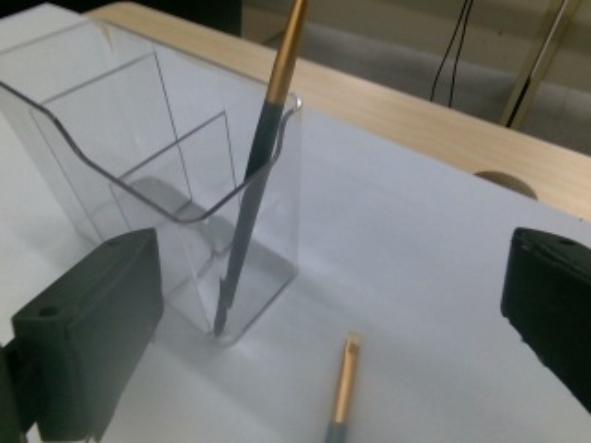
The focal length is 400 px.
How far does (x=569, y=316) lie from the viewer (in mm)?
70

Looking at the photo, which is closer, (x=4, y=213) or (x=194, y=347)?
(x=194, y=347)

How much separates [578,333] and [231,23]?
1364 millimetres

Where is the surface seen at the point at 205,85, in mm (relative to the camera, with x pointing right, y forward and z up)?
(-39, 172, 58)

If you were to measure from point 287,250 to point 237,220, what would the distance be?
52mm

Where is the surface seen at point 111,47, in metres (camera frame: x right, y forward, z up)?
(-0.088, 0.191, 0.084)

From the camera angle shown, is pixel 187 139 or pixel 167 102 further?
pixel 167 102

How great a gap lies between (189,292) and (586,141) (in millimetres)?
1581

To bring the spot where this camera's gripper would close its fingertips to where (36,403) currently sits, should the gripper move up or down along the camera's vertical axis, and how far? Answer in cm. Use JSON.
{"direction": "down", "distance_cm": 1.8}

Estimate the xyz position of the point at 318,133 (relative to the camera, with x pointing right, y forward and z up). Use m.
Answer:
(0.017, 0.296, 0.065)

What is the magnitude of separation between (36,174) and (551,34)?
1317 mm

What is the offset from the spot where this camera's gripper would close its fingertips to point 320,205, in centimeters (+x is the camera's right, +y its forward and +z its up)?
(0.6, 13.4, 1.6)

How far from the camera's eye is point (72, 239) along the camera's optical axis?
23.0cm

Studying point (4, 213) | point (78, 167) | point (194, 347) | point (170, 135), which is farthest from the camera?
point (4, 213)

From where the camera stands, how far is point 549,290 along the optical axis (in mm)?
74

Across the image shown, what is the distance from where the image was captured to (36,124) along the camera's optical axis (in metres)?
0.153

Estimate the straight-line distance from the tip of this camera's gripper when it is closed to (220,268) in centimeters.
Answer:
5.1

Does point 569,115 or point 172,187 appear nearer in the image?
point 172,187

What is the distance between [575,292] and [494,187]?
208 mm

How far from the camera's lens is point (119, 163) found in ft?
0.647

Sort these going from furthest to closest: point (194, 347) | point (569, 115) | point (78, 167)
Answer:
point (569, 115)
point (194, 347)
point (78, 167)

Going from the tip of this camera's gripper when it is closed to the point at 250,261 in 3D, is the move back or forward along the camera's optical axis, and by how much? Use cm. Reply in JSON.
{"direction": "forward", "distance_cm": 4.9}

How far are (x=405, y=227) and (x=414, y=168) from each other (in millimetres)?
55

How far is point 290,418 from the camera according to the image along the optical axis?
0.164 metres

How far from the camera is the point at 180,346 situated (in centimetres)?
18.6

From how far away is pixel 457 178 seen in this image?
26.3 centimetres

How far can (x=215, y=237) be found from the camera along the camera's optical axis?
13.3 centimetres
